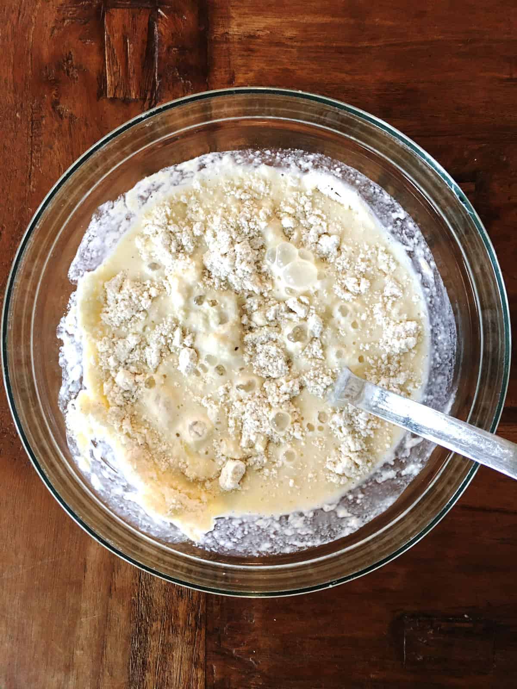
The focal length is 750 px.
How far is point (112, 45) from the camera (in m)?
0.342
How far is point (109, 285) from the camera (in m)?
0.336
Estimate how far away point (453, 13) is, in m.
0.342
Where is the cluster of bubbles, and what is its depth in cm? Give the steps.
Location: (293, 266)
Endpoints: (272, 247), (312, 284)
Span in the image = √((312 - 272)² + (284 - 247)²) = 54 px
Actual span ≈ 2.4 cm
Distance = focal length × actual span / span in the image = 750 × 2.4 / 54 = 33.3 cm
